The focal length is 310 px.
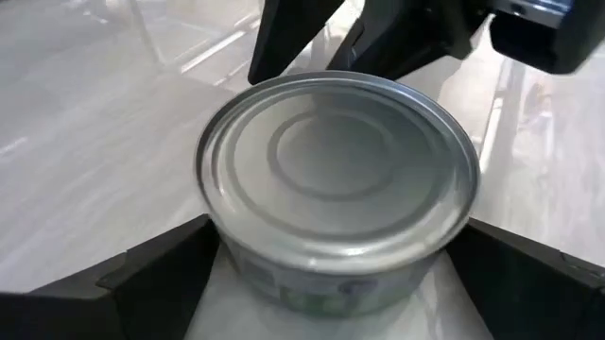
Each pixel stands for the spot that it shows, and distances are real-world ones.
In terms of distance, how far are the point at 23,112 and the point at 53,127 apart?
0.078ft

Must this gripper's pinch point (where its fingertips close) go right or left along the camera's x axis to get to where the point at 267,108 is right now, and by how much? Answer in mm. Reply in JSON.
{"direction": "left", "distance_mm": 22}

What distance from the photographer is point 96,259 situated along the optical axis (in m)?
0.106

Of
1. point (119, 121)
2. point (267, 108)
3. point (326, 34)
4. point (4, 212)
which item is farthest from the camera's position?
point (326, 34)

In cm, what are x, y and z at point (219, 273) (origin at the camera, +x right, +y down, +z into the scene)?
(-2.9, 3.4, 10.2)

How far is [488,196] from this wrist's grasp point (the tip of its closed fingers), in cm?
6.4

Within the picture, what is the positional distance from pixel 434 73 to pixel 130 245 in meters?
0.173

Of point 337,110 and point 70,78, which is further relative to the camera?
point 70,78

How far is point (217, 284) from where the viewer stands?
0.328ft

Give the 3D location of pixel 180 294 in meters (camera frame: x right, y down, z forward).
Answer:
(-0.034, 0.032, 0.081)

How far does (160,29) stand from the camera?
213 millimetres

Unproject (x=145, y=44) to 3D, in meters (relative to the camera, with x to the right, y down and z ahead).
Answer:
(-0.105, -0.084, 0.200)

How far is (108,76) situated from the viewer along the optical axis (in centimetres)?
17.7

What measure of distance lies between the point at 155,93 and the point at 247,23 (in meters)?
0.091

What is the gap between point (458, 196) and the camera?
0.078 m

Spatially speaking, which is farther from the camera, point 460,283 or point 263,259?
point 460,283

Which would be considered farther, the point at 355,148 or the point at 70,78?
the point at 70,78

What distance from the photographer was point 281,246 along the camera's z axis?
0.233 ft

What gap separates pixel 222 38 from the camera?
8.03 inches

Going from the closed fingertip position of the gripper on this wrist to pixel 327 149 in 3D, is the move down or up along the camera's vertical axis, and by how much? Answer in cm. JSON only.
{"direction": "up", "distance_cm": 2.6}

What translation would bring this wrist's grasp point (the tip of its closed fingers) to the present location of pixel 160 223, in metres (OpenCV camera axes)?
(-0.065, 0.000, 0.005)

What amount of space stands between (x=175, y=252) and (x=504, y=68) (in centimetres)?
19.7

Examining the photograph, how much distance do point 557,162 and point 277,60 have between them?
5.41 inches

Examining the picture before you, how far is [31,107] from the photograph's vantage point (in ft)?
0.522

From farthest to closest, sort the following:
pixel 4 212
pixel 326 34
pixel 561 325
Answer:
pixel 326 34 → pixel 4 212 → pixel 561 325

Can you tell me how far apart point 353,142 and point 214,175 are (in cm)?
4.0

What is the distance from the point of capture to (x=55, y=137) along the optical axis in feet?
0.473
